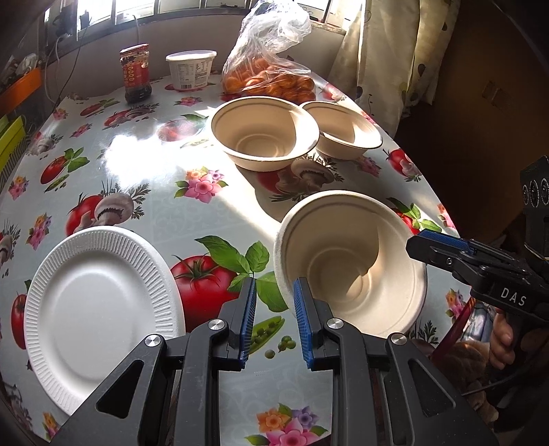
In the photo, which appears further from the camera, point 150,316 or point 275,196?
point 275,196

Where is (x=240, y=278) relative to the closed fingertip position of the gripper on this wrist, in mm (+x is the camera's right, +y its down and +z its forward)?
(-27, 6, 42)

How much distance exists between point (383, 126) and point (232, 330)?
654mm

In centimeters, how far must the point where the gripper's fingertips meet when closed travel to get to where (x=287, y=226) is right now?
4.7

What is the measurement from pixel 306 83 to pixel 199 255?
0.402 metres

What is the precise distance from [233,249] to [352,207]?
115 mm

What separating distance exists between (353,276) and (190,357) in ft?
0.543

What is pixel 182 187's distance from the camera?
0.706ft

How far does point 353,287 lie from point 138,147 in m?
0.328

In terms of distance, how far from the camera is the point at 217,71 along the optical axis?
48.3 centimetres

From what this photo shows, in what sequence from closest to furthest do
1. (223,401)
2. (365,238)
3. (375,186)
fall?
(223,401) < (365,238) < (375,186)

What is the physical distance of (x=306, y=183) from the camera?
25.2cm

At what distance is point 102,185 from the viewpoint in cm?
19.9

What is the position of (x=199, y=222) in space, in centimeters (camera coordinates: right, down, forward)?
(-7.1, -0.8, 19.6)

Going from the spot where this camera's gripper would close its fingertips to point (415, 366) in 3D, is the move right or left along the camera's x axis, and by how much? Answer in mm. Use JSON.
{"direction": "right", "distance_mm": 51}

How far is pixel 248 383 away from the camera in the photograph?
0.413 feet

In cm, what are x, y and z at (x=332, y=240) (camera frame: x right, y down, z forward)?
(5.5, 1.0, 19.0)

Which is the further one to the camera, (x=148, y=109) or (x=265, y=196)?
(x=148, y=109)

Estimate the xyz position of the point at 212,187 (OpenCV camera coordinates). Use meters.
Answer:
(-0.066, -0.048, 0.223)

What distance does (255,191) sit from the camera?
0.752 ft

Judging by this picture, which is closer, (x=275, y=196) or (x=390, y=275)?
(x=390, y=275)

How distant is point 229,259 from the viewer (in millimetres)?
181

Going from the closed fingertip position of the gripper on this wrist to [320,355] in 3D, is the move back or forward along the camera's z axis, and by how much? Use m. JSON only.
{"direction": "back", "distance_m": 0.064}

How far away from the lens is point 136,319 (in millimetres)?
133

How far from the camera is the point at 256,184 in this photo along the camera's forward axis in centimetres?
23.6

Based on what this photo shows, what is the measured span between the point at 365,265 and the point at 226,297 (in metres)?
0.131

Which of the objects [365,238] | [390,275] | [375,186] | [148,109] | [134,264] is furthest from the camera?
[148,109]
